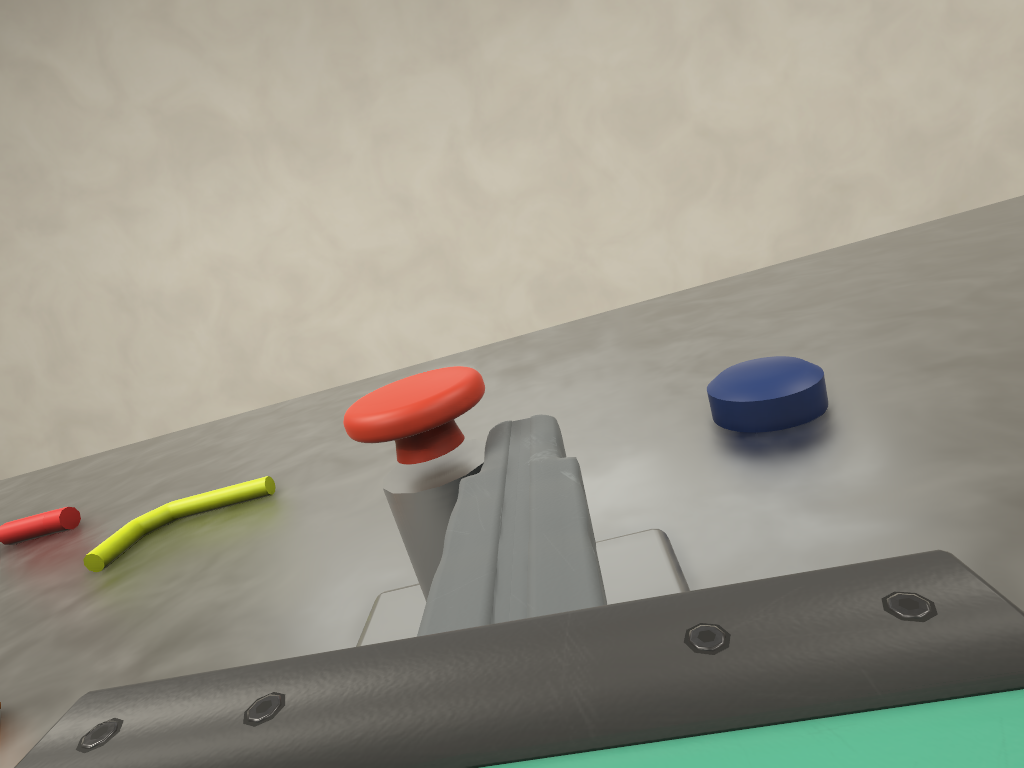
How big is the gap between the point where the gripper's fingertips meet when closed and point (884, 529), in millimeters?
158

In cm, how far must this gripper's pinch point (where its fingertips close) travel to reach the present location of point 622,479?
17.1

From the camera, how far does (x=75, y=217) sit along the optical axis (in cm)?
318.6

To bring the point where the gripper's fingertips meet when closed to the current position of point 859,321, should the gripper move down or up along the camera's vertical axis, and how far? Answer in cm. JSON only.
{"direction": "up", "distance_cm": 7.3}

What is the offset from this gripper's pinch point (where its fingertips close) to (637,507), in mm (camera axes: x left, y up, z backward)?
(-60, -42, -123)

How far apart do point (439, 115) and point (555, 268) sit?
966 millimetres

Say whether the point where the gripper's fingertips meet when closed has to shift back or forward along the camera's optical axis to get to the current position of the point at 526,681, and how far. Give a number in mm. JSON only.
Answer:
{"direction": "back", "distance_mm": 121}

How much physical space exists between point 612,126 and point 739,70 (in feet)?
2.14

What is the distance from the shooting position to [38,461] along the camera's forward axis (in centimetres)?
360.7

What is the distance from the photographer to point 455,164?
3.04 meters

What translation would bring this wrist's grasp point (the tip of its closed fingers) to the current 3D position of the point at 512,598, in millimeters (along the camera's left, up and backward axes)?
(5, -13, 88)

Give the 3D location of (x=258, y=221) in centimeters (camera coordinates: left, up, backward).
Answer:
(135.4, 86.8, -315.7)

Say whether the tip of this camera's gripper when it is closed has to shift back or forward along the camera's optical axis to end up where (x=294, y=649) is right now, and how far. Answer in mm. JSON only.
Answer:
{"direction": "forward", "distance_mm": 91}

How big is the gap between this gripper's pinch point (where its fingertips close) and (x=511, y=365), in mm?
502

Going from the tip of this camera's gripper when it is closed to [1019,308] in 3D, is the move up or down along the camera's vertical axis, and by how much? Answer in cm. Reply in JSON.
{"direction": "up", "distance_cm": 7.5}

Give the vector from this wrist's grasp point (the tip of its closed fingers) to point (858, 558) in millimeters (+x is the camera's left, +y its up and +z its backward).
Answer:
(-127, -45, -42)

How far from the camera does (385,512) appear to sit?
393mm

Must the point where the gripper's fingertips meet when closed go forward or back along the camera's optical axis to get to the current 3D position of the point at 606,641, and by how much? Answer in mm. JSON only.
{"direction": "back", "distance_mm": 118}

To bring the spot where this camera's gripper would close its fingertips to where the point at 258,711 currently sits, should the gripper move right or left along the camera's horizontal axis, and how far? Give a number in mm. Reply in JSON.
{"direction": "left", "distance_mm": 34}

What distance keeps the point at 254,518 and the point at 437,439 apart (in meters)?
0.34
